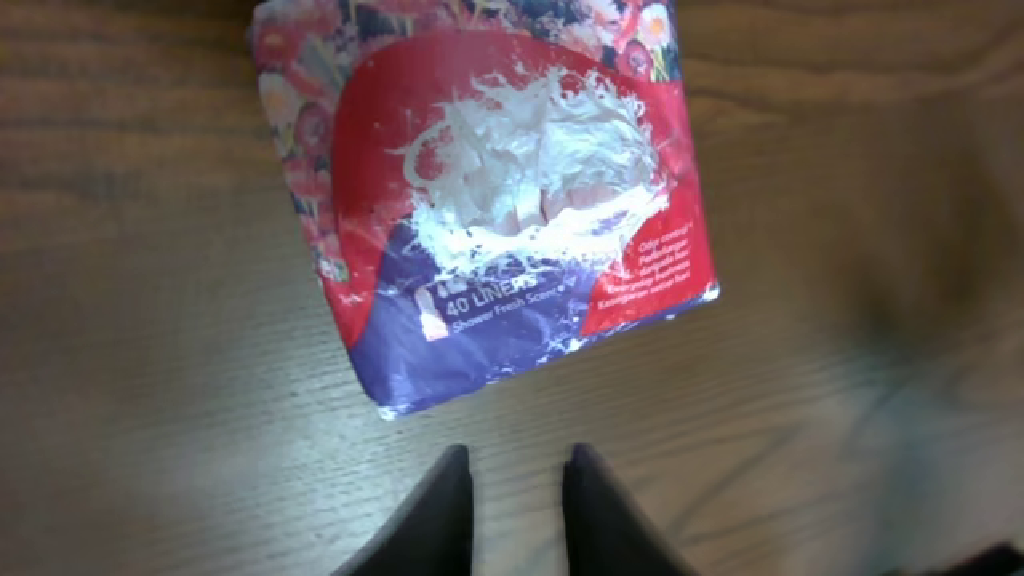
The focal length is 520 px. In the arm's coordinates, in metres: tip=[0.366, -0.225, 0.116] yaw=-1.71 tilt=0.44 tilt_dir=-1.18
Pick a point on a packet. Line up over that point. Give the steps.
Packet: pixel (477, 119)
Spot straight below the gripper: (430, 354)
Offset right in the picture ~ 0.012 m
Offset up in the picture ~ 0.066 m
Picture right, in the arm's axes = (cos(yaw), sin(yaw)) = (cos(-1.71), sin(-1.71)) = (-0.139, -0.990)
Picture up, in the arm's axes = (-sin(yaw), cos(yaw)) = (0.990, -0.139)
Move = offset right * picture right + offset up * picture up = 0.012 * (-0.139, -0.990) + 0.066 * (0.990, -0.139) = (0.064, -0.021) m
Goal = tip + move = (0.366, -0.225) + (0.064, -0.021) = (0.430, -0.246) m
Distance to move = sqrt(0.064**2 + (-0.021)**2) = 0.067 m
Lined up to begin with (within 0.02 m)? 0.067 >= 0.02, so no
